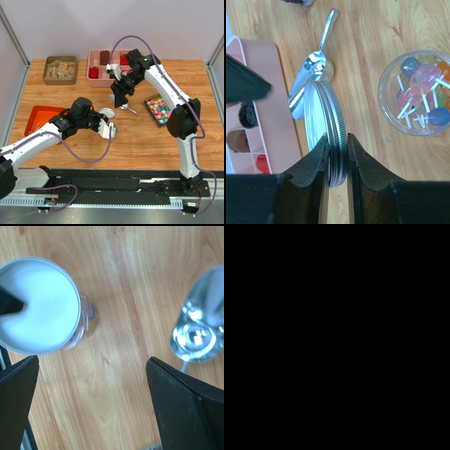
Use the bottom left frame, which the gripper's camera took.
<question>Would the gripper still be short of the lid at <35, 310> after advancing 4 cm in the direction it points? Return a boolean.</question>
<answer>true</answer>
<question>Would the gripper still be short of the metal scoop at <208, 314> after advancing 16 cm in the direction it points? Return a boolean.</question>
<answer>false</answer>
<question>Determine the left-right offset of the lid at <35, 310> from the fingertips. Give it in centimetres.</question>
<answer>left 5.1 cm</answer>
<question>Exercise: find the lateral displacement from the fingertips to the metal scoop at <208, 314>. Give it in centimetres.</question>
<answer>right 12.4 cm</answer>
